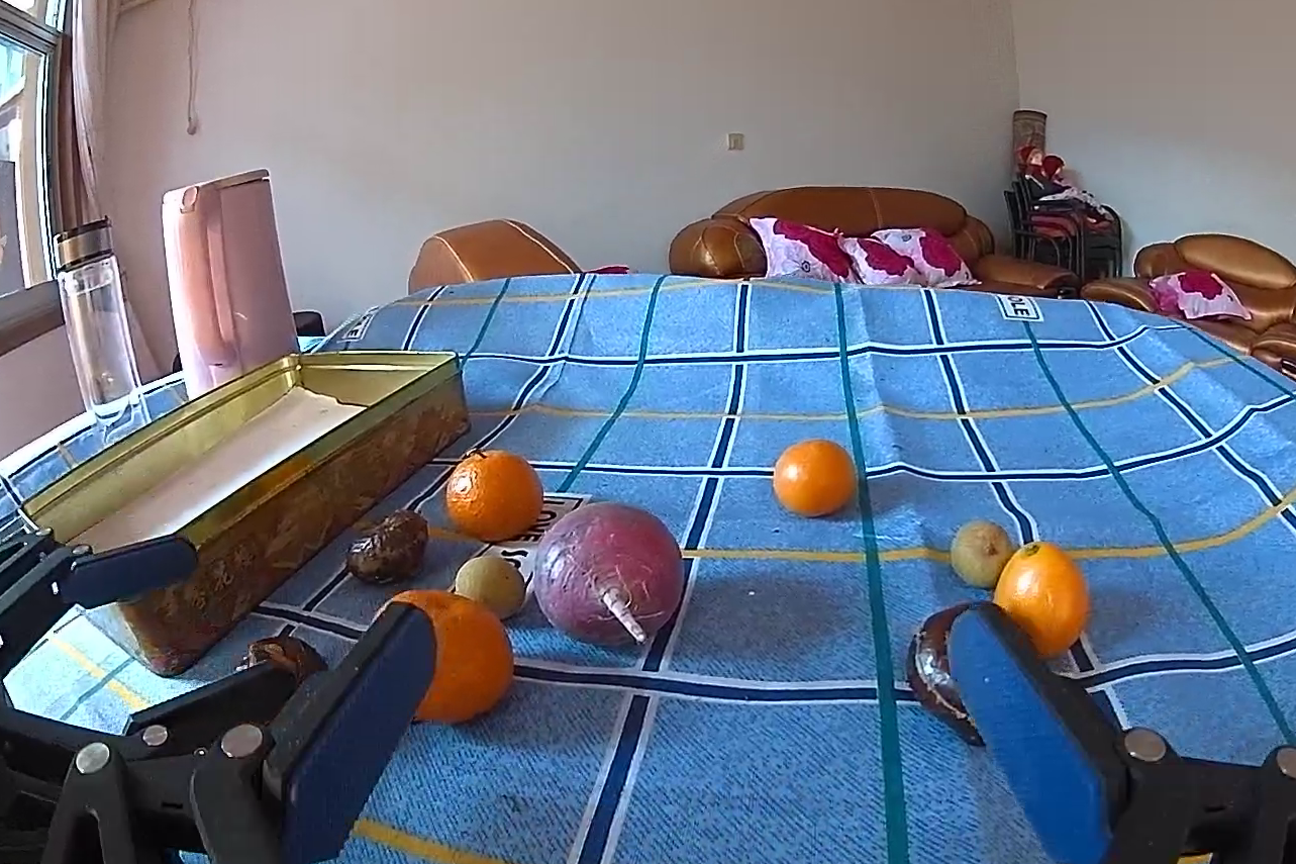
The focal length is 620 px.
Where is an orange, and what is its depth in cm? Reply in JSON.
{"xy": [1041, 596], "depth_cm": 17.8}
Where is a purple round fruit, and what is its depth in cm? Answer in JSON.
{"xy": [607, 572], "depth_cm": 19.3}
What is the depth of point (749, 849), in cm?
13.4
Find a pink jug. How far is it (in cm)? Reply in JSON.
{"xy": [224, 273], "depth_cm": 43.6}
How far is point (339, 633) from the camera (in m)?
0.213
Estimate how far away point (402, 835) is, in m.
0.133
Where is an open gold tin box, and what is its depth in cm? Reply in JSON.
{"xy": [279, 429], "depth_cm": 40.7}
